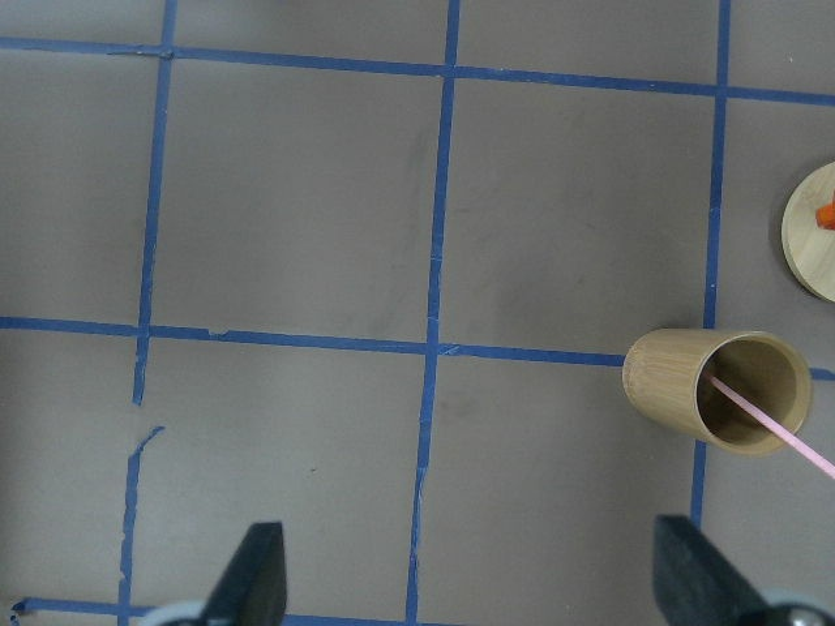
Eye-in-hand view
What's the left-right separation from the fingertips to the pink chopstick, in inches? 9.1 inches to the right
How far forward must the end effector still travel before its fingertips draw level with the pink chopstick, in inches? around 8.2 inches
